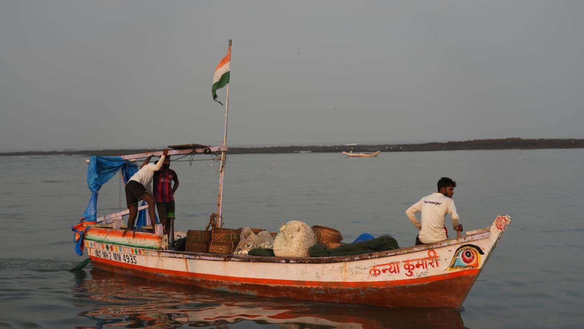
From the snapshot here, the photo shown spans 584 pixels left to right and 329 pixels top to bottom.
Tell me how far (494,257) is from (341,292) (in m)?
5.47

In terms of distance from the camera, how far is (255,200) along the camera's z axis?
75.2ft

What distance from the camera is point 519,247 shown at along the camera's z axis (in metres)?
12.9

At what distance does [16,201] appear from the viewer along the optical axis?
78.0ft

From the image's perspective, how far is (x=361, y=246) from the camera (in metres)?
8.26

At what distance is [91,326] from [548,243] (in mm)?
11024

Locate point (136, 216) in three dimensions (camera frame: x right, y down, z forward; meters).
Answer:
(-3.11, 1.04, 10.32)

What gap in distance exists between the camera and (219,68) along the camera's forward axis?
1089cm

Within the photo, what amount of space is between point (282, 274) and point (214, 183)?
25.1 meters

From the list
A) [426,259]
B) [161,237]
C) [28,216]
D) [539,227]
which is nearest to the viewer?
[426,259]

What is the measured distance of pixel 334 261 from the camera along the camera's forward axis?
7887mm

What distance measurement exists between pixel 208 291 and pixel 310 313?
2.20 metres

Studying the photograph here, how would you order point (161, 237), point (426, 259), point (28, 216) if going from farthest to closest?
point (28, 216) > point (161, 237) > point (426, 259)

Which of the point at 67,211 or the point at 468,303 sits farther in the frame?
the point at 67,211

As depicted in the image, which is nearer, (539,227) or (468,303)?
(468,303)

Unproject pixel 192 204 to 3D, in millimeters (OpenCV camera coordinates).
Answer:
(-4276, 1711, 22125)

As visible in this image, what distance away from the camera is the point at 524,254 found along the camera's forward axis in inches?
479

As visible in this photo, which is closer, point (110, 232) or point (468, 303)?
point (468, 303)

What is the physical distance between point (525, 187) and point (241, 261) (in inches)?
837

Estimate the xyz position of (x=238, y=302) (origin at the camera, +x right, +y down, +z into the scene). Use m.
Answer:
(-0.89, 2.31, 8.62)

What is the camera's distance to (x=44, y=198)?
24797 millimetres

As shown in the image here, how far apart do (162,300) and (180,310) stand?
0.68m

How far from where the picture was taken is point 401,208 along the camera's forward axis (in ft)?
64.2
